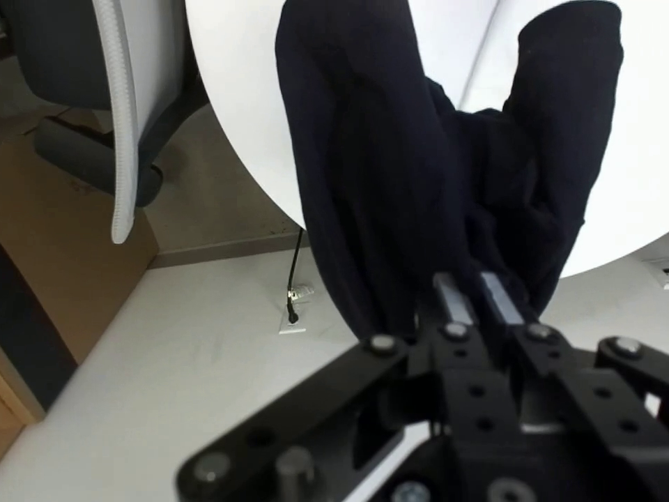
1. Find the distance between the spot at [666, 378] and the camera. Measure in centimeters. A rough figure will do. Leave out the unit.
11
2. Determine whether the spot at [490, 390] is positioned farther from the camera than the chair seen at [125, 125].
Nope.
3. I'd like to know which is nearer the camera: the spot at [271, 63] or the spot at [312, 345].
spot at [271, 63]
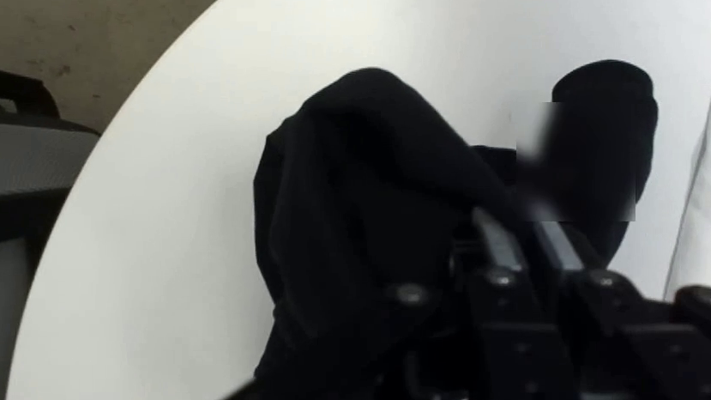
4. Find the distance between the spot at [684, 65] and the camera. Measure in centimeters. A rough figure will do. Leave out the unit.
42
5. Determine whether the spot at [378, 18] is positioned farther from the camera than the spot at [522, 243].
Yep.
6. I'd like to know which is nearer the camera: the spot at [662, 188] or the spot at [706, 397].
spot at [706, 397]
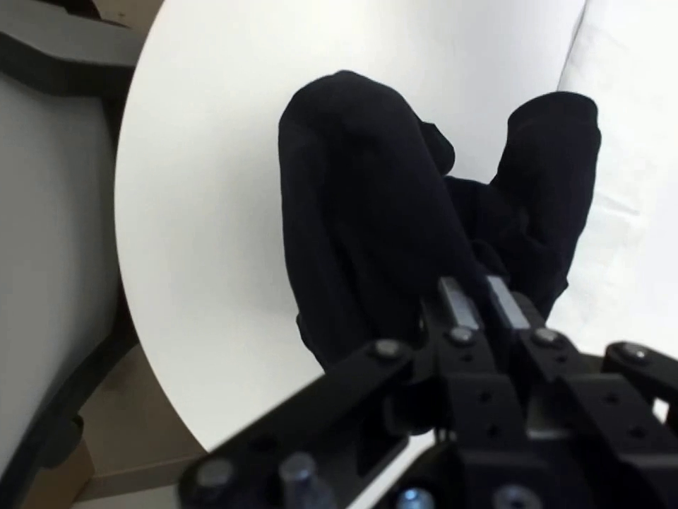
7. Find the distance between the spot at [465, 134] and the camera. Measure in centimeters. A rough figure will do. Leave out the unit.
53
8. Determine whether the spot at [236, 257] is positioned farther from the camera than the spot at [467, 440].
Yep.
9. I'd like to know which is nearer the camera: the spot at [65, 469] or the spot at [547, 428].
spot at [547, 428]
